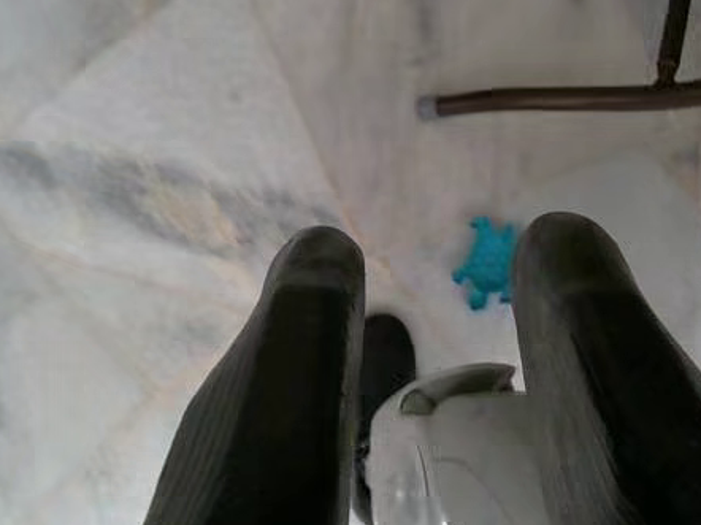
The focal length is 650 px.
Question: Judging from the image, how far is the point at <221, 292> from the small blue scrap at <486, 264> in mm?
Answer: 258mm

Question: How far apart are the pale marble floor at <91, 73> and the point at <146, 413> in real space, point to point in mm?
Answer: 344mm

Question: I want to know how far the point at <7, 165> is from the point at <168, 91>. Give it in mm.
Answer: 177mm

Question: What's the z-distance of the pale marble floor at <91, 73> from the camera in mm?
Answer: 666mm

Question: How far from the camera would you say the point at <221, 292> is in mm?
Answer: 640mm

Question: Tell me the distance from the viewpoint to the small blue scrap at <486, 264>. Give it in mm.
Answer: 622mm

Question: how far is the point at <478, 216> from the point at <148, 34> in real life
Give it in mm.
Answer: 387mm

